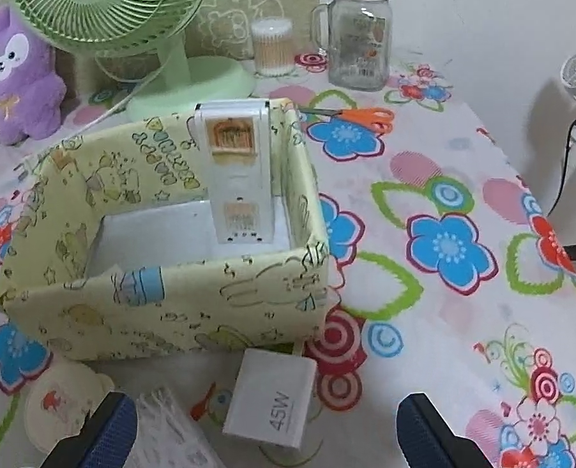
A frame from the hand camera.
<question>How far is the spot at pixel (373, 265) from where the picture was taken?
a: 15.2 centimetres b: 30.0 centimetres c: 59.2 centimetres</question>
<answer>b</answer>
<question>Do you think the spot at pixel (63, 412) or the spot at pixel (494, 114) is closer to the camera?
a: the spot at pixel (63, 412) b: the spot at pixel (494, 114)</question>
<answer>a</answer>
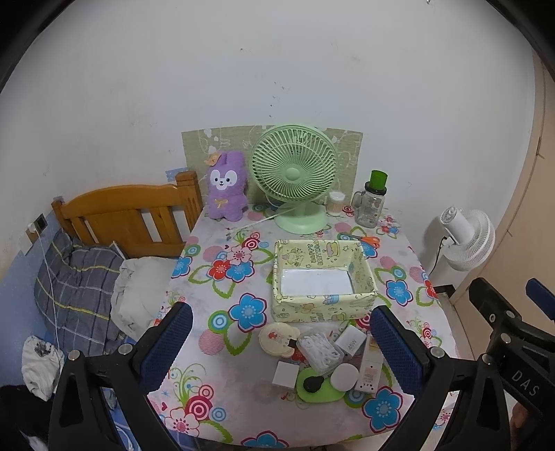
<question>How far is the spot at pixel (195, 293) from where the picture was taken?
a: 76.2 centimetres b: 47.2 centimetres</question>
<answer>b</answer>
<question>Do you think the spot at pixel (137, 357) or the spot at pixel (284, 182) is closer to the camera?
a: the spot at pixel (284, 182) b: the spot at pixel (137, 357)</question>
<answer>b</answer>
